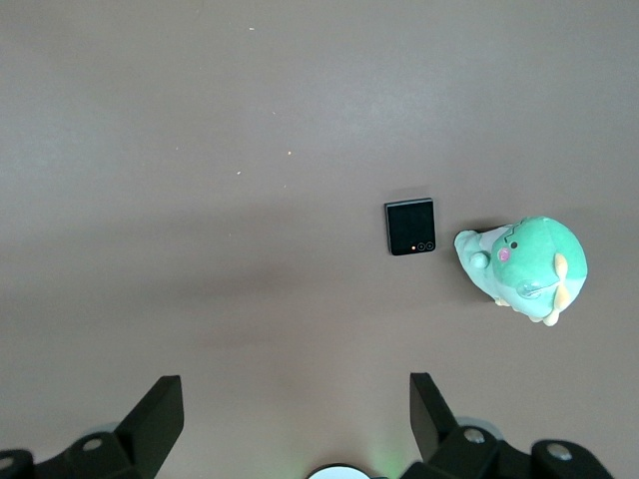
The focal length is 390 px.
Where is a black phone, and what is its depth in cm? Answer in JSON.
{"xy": [409, 219], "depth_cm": 59.3}
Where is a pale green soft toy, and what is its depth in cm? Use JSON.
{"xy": [526, 263], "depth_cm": 44.6}
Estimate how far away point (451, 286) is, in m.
0.628
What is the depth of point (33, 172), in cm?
58.3
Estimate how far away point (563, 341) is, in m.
0.650
